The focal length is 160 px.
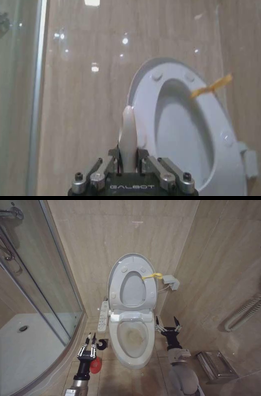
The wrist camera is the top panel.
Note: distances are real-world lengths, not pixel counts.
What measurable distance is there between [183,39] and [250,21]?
34.2 cm

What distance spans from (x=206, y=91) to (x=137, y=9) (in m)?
0.618

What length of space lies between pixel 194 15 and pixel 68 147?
0.991 meters

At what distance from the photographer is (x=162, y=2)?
107.3 centimetres

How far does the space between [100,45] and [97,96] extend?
23.1 centimetres

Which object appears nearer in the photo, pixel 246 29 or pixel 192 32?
pixel 246 29

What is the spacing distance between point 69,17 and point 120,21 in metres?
0.295

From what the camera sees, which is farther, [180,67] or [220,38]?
[220,38]

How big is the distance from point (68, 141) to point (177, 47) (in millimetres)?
757

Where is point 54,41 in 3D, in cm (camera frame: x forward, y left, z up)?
(88.8, 42.7, 23.7)

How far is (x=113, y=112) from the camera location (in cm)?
86.4

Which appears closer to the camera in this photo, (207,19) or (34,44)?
(34,44)

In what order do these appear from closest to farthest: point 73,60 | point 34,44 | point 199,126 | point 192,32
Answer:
point 199,126
point 34,44
point 73,60
point 192,32

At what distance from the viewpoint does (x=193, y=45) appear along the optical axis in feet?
3.406

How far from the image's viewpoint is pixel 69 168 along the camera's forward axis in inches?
29.72

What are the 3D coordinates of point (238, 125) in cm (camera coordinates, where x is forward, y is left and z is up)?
(94.1, -61.0, -11.8)

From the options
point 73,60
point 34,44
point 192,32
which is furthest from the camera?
point 192,32

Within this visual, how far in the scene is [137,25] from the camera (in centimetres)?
100.2

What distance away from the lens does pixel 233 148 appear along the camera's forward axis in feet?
1.796

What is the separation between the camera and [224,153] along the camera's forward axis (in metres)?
0.538

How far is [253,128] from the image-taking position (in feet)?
2.817

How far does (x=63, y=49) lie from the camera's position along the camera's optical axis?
0.888 metres

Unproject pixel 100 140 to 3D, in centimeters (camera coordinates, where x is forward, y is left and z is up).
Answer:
(81.4, 15.6, -16.6)
